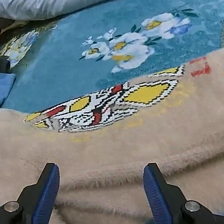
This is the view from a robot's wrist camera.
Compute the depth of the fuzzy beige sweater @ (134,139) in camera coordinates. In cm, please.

19.0 cm

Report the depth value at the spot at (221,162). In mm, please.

150 mm

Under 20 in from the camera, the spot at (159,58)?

yes

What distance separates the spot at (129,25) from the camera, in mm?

387 mm

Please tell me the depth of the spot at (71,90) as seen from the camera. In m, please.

0.363 m

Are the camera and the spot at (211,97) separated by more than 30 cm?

no

